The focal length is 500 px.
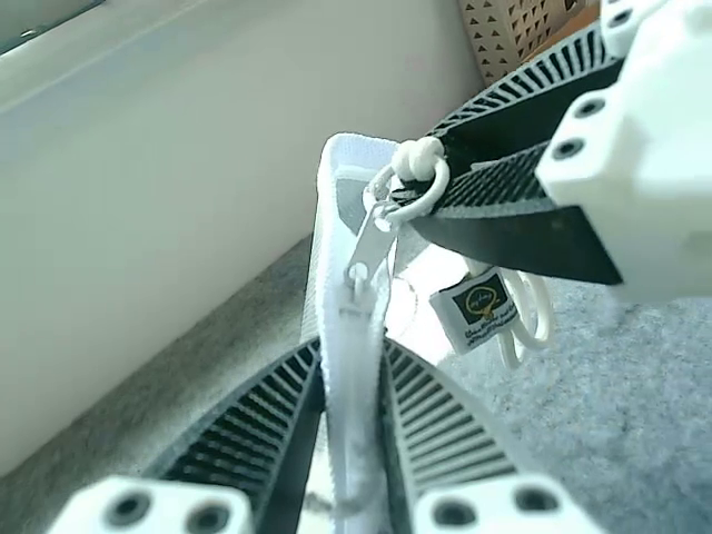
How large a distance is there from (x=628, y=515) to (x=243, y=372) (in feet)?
0.94

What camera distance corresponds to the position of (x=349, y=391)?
0.408 feet

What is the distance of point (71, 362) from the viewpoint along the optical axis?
1.414 feet

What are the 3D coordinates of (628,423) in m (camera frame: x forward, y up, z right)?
(0.262, -0.083, 0.143)

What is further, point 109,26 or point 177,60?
point 177,60

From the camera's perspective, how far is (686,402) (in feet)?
0.85

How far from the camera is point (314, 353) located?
0.13 meters

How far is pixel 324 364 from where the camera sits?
12.7cm

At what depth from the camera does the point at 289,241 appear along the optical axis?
51.7 cm

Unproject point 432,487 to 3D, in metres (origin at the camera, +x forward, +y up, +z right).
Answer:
(0.086, -0.038, 0.014)

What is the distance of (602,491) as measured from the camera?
24.1 cm

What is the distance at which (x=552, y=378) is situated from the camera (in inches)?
11.80

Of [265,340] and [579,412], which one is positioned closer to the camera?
[579,412]

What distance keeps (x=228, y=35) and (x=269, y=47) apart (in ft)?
0.12

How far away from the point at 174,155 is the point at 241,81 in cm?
8.7

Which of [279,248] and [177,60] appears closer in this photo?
[177,60]

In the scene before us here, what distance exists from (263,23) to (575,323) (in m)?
0.34

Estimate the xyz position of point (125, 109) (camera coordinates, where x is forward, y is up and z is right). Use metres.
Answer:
(0.392, 0.120, -0.177)

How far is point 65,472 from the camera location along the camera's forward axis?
16.03 inches

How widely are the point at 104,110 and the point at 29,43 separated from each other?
0.217ft

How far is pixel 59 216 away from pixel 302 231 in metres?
0.22

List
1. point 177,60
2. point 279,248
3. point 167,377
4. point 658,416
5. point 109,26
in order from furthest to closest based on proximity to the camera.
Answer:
point 279,248
point 167,377
point 177,60
point 109,26
point 658,416

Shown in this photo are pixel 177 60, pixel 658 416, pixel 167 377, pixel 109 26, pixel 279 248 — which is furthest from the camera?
pixel 279 248
